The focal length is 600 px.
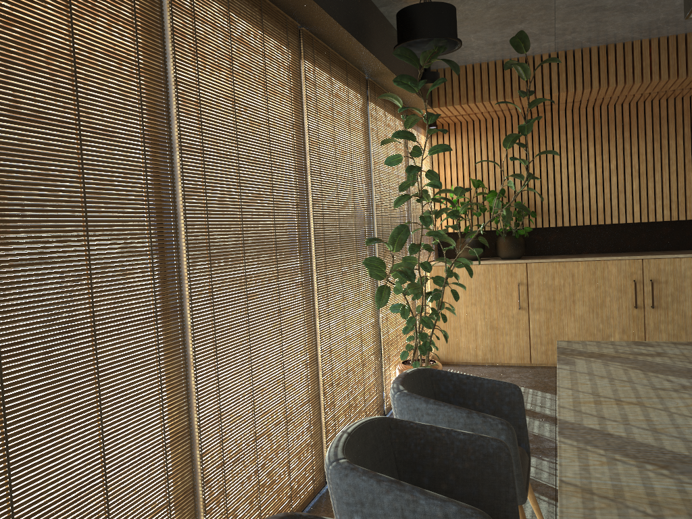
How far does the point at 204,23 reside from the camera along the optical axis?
2.82m

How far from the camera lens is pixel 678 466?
6.12 ft

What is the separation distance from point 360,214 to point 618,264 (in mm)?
3472

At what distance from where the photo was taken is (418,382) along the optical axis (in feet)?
10.8

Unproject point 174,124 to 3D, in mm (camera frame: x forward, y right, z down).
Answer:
(2598, -746, -587)

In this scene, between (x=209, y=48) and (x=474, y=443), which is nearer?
(x=474, y=443)

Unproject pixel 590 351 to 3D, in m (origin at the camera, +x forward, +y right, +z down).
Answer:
(3.55, 1.45, 0.55)

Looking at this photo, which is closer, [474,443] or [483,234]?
[474,443]

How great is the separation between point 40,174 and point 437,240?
4493mm

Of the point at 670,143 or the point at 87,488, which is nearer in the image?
the point at 87,488

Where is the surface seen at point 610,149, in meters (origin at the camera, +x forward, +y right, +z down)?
(7.25, 3.20, -1.34)

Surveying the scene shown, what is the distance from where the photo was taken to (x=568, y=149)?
7.40 metres

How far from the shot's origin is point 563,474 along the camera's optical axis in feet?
6.08

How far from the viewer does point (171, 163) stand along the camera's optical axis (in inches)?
99.5

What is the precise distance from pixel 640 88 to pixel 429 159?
2.56m

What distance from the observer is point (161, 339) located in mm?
2420

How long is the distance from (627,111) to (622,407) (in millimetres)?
5710

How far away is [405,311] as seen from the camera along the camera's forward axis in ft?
17.3

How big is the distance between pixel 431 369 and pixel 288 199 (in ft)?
4.30

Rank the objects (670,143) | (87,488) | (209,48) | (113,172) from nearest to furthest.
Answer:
(87,488)
(113,172)
(209,48)
(670,143)

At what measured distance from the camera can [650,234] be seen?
7.34 metres

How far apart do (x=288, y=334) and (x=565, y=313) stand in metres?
4.48

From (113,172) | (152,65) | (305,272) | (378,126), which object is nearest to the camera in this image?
(113,172)
